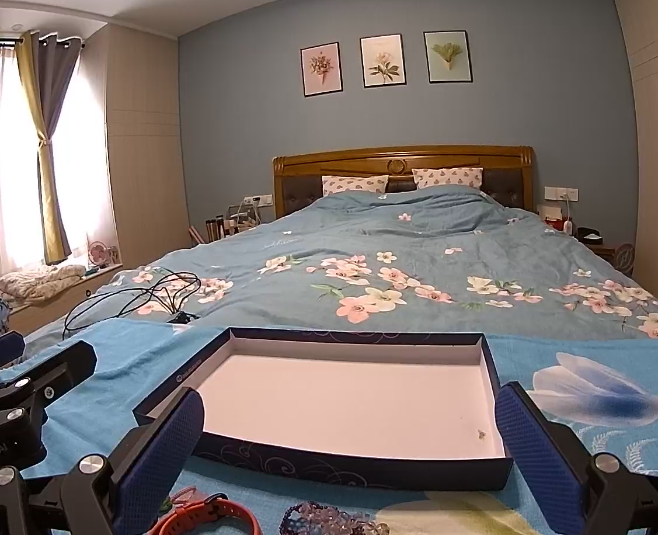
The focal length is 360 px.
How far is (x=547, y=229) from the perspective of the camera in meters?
1.380

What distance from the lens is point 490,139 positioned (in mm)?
2097

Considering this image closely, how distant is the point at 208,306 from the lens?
2.903ft

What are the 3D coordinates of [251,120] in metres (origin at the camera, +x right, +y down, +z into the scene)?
(-0.607, -1.149, 2.599)

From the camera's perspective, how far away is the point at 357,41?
2.187m

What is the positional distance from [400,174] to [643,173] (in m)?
1.755

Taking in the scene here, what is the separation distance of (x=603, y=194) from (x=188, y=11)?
3383 mm

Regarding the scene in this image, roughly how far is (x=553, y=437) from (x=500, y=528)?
14.8 centimetres

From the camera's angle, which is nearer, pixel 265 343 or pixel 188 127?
pixel 265 343

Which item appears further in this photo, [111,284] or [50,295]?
[50,295]

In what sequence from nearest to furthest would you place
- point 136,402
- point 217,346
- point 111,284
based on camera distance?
point 136,402
point 217,346
point 111,284

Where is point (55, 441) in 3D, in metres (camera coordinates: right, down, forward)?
(-0.272, 0.162, 0.244)

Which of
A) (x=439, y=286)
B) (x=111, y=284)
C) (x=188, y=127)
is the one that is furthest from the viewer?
(x=188, y=127)

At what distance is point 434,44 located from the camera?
79.81 inches

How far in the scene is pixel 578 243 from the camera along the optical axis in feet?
3.710

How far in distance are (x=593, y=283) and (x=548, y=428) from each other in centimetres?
94.9

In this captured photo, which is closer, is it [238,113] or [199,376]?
[199,376]

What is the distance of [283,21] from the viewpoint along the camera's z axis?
2.299 m

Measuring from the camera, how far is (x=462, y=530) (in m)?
0.161

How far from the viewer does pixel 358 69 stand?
2.246 meters

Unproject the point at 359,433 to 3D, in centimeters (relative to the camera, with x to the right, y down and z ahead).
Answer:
(2.4, 13.3, 26.6)

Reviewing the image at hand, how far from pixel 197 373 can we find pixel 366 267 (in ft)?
2.126

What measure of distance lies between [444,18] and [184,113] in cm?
222.7
